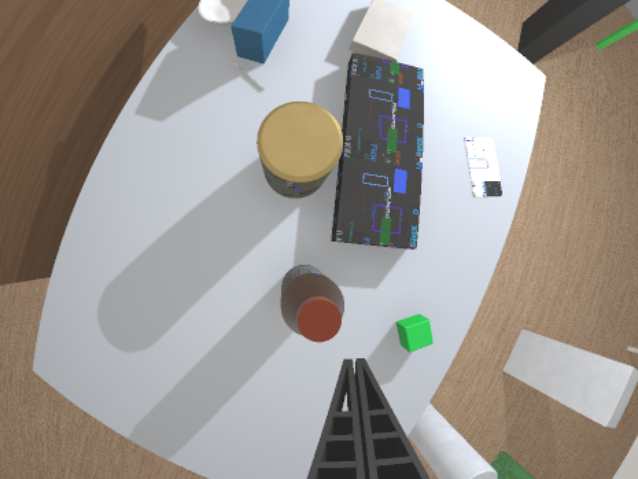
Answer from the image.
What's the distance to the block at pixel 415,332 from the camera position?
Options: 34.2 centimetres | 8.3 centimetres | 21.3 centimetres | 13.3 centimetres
34.2 centimetres
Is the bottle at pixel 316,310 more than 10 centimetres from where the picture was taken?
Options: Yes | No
Yes
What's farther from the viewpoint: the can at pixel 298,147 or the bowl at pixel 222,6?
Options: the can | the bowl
the bowl
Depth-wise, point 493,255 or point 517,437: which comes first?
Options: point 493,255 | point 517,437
point 493,255
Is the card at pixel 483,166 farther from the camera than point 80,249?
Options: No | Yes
Yes
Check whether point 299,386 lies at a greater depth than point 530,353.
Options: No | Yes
No
